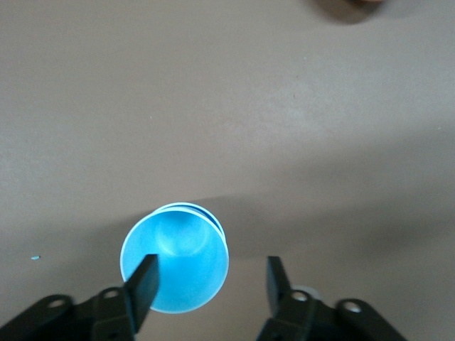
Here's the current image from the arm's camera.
how far till the fingertips are even with the blue cup at (182, 232)
Answer in cm. Round it. Spell it out.
Answer:
thirteen centimetres
How far do I need to slide sideways to line up with the blue cup at (182, 232)? Answer in cm. Round it. Spell it out.
Answer:
four centimetres left
